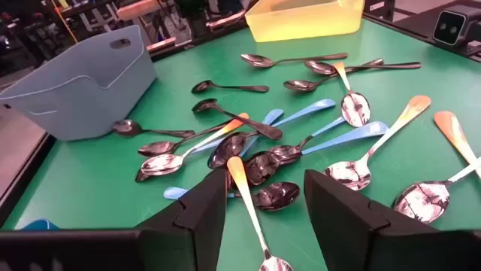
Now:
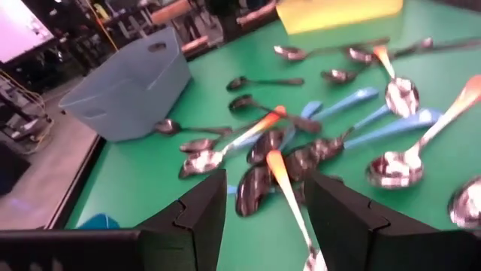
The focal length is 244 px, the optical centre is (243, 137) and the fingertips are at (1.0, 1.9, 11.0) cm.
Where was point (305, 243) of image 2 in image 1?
[261, 247]
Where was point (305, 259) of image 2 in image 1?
[260, 263]
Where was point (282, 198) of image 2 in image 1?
[241, 203]
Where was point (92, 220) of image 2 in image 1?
[31, 226]
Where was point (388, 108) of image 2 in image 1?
[344, 119]
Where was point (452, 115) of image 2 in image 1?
[397, 129]
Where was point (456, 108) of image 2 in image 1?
[400, 123]
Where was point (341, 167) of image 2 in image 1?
[298, 173]
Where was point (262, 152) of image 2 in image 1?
[223, 157]
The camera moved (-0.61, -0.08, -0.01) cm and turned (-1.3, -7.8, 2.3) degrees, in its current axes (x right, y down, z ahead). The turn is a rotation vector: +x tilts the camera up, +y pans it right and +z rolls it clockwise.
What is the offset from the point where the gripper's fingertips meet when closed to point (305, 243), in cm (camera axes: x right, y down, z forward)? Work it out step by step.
Same point in image 1: (261, 247)
Lens distortion: small
With the camera's turn undone = (261, 247) rotated by (1.3, 7.8, -2.3) degrees = (299, 241)
Shift in x = 299 - 305 = -6 px, too small to triangulate
Estimated depth ≈ 22.3 cm
Right of the camera = (x - centre x) × depth / focal length = (305 - 243) × 22.3 / 244 = 5.7 cm
Down from the camera = (y - centre y) × depth / focal length = (243 - 137) × 22.3 / 244 = 9.7 cm
From the fingertips = (right, down, depth) - fingertips = (5.7, 9.7, 22.3) - (1.0, 1.9, 11.0) = (4.7, 7.8, 11.3) cm
If I closed now, would that point be between the fingertips? no
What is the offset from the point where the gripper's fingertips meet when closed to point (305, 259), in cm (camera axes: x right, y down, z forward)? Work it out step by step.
Same point in image 1: (260, 263)
Lens distortion: small
With the camera's turn undone = (260, 263) rotated by (1.3, 7.8, -2.3) degrees = (299, 257)
Shift in x = 299 - 305 = -6 px, too small to triangulate
Estimated depth ≈ 21.4 cm
Right of the camera = (x - centre x) × depth / focal length = (305 - 243) × 21.4 / 244 = 5.4 cm
Down from the camera = (y - centre y) × depth / focal length = (259 - 137) × 21.4 / 244 = 10.7 cm
From the fingertips = (right, down, depth) - fingertips = (5.4, 10.7, 21.4) - (1.0, 1.9, 11.0) = (4.4, 8.8, 10.4) cm
If I closed now, would that point be between the fingertips? no
